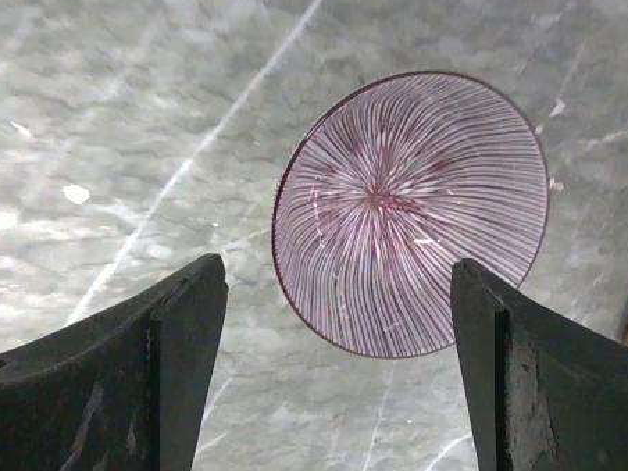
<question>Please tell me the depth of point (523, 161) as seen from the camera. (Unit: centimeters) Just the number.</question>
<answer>21.3</answer>
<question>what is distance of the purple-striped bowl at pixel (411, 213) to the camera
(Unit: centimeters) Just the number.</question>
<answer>25.1</answer>
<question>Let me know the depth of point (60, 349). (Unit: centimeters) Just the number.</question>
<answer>8.8</answer>
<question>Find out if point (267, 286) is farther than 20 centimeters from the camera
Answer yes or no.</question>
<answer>yes</answer>
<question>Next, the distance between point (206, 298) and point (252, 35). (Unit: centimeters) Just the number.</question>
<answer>12.6</answer>
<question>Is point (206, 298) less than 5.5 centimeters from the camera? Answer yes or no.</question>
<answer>no</answer>
